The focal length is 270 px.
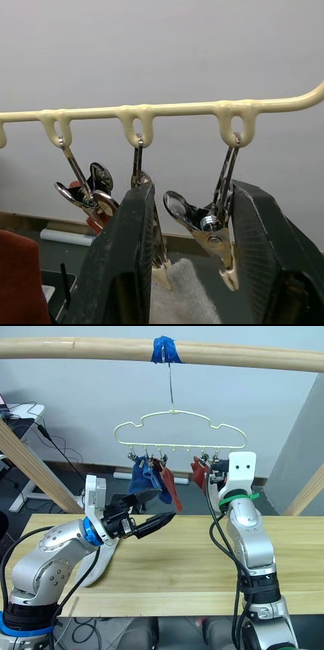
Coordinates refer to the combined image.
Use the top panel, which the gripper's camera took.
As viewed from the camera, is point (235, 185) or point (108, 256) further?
point (235, 185)

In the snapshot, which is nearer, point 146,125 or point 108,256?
point 108,256

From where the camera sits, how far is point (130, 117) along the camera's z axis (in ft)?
0.388

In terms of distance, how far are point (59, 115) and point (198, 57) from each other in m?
0.571

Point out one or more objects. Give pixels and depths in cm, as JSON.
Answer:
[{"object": "end clip", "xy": [217, 222], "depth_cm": 11.2}]

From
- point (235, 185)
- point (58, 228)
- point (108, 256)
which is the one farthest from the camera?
point (58, 228)

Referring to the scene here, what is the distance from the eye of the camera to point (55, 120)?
13.3 cm

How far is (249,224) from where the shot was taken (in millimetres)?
79

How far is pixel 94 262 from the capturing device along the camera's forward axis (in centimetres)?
6.5

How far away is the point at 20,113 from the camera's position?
0.136 metres

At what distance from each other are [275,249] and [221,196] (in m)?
0.047

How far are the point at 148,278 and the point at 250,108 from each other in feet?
0.240

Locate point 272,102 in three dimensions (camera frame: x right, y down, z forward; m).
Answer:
(0.045, -0.024, 0.105)

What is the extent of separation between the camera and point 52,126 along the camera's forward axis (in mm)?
135

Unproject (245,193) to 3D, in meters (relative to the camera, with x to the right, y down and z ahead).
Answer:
(0.028, 0.010, 0.086)

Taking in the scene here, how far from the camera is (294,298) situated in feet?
0.203

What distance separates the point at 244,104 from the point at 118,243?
0.072m

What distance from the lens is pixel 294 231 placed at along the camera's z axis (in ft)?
0.224
